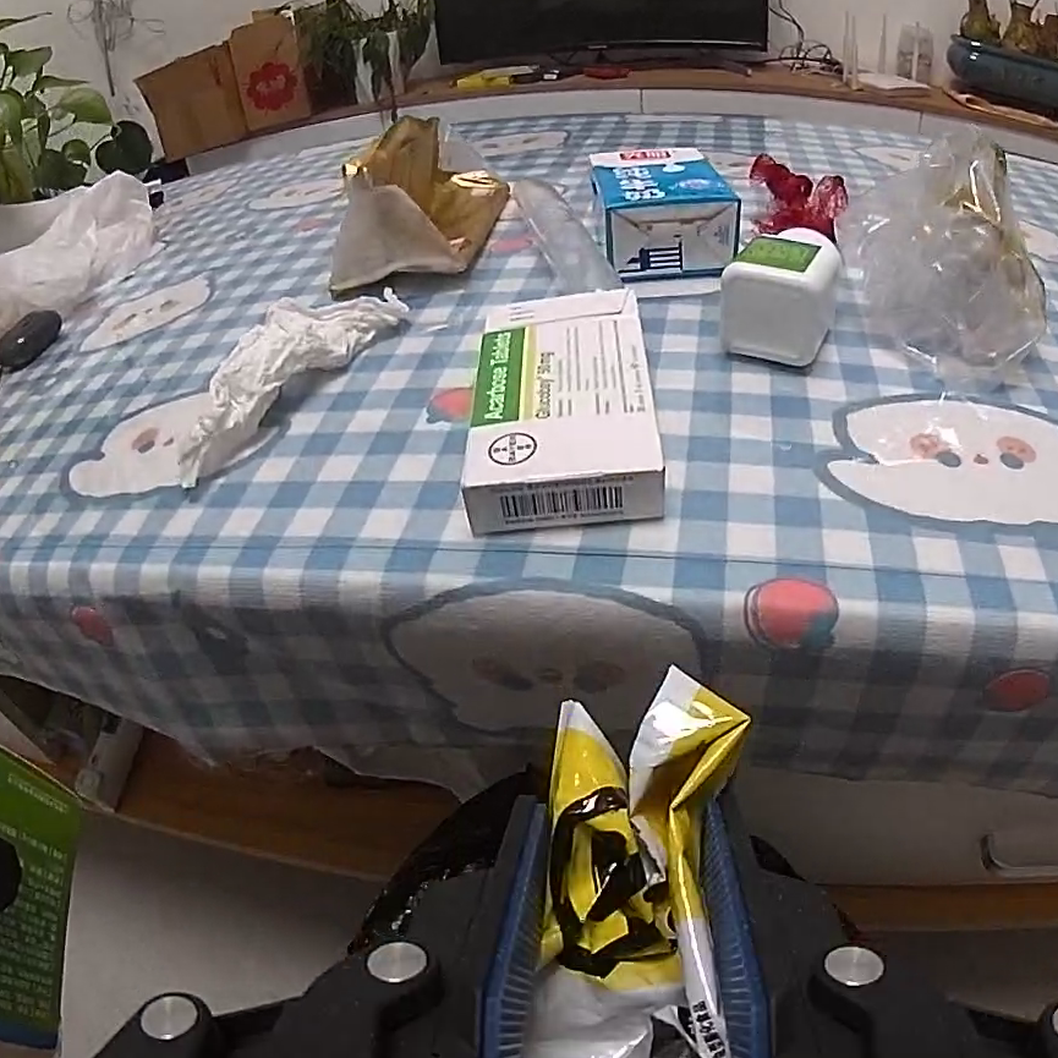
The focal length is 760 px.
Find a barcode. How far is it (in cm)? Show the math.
Location: (562, 503)
Endpoints: (500, 506), (624, 498)
Size in pixels = sqrt((624 - 500)^2 + (506 - 498)^2) = 124 px
Actual size: about 3.7 cm
Depth = focal length * actual size / size in pixels = 760 * 3.7 / 124 = 22.7 cm
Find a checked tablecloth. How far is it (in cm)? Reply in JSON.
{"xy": [860, 575], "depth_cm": 21.7}
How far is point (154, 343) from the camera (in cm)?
35.3
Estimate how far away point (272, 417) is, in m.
0.286
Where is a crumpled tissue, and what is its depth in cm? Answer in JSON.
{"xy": [273, 379], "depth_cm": 27.0}
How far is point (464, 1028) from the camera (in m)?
0.067
